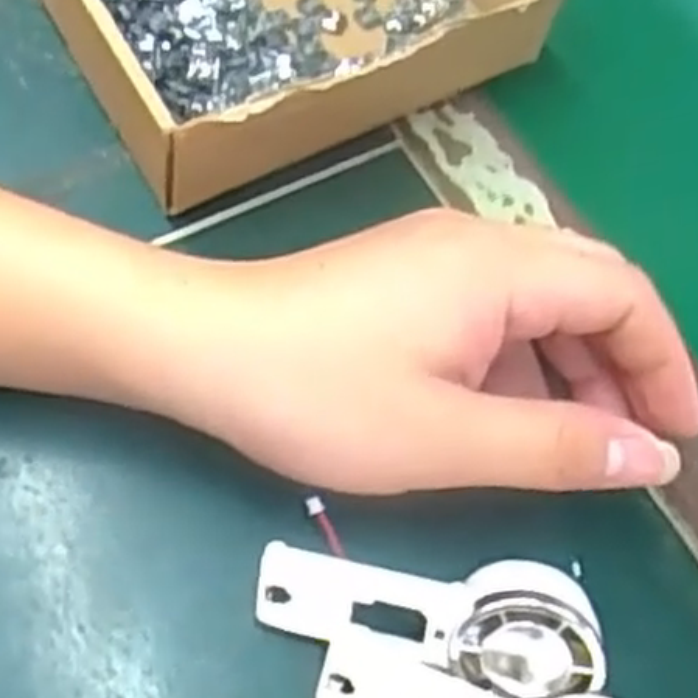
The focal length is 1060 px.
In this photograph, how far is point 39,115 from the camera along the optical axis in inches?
15.21

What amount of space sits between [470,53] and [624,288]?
120 millimetres

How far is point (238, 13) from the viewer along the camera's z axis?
0.411 metres

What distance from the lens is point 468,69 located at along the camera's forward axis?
1.314 ft

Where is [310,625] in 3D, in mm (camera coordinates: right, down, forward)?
(-12, 79, 318)

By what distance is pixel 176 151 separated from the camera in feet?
1.110

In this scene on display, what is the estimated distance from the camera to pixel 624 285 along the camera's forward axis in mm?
315

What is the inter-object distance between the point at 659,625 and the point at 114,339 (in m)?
0.185

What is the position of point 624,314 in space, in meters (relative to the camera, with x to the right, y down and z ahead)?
(0.076, -0.011, 0.318)

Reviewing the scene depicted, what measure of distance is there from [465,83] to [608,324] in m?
0.135

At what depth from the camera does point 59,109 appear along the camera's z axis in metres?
0.389

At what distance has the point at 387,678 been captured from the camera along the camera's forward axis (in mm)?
313

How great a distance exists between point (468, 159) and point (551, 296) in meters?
0.123

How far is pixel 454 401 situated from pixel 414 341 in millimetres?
20

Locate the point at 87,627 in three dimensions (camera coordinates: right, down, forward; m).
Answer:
(-0.079, 0.083, 0.319)

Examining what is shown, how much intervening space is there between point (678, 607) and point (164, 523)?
157 mm

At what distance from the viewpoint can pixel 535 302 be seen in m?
0.303

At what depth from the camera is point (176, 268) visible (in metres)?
0.308
